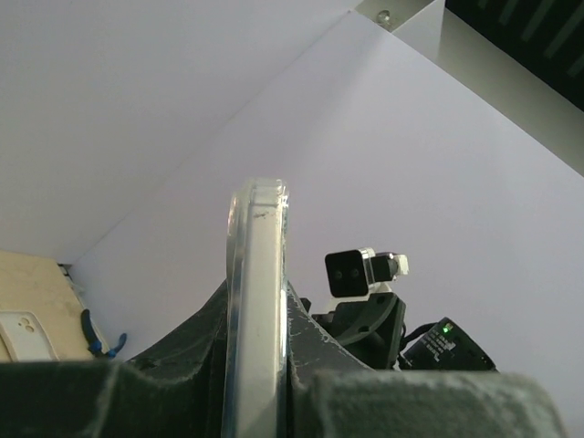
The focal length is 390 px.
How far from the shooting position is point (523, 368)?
689 millimetres

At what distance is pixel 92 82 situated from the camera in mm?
625

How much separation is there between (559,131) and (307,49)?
1.988 meters

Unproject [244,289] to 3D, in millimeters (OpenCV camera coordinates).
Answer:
(-10, 14, 80)

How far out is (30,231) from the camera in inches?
30.24

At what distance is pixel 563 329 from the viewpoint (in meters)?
0.688

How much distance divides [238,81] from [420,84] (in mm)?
394

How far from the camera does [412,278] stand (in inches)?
30.08

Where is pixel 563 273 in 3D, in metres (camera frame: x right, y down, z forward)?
(0.486, 0.097, 0.706)

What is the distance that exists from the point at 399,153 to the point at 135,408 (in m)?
0.834

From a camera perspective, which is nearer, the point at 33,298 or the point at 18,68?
the point at 18,68

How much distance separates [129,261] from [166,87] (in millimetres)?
420

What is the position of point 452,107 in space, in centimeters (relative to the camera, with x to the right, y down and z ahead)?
(33.3, -23.2, 82.2)

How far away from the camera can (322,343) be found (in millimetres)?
86

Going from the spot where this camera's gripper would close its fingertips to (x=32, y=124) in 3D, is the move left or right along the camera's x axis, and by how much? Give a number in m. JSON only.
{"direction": "left", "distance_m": 0.401}

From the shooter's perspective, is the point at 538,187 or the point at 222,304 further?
the point at 538,187

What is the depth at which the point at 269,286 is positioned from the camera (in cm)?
8.1

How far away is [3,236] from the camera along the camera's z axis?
2.394 feet

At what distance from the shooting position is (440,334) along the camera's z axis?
33.4 centimetres

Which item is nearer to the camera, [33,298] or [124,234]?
[33,298]

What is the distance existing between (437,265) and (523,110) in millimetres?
2028

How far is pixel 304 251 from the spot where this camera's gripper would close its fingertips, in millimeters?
681

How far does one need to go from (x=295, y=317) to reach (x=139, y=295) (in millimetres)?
875

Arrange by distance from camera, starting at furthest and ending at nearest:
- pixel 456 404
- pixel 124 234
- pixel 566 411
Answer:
pixel 124 234 > pixel 566 411 > pixel 456 404

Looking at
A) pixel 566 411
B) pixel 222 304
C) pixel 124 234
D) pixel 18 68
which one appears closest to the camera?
pixel 222 304

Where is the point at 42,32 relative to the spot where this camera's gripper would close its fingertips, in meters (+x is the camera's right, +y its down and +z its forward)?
(-0.328, -0.280, 0.373)

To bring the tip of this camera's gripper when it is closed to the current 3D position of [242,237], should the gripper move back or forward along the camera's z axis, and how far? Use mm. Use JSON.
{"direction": "back", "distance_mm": 62}
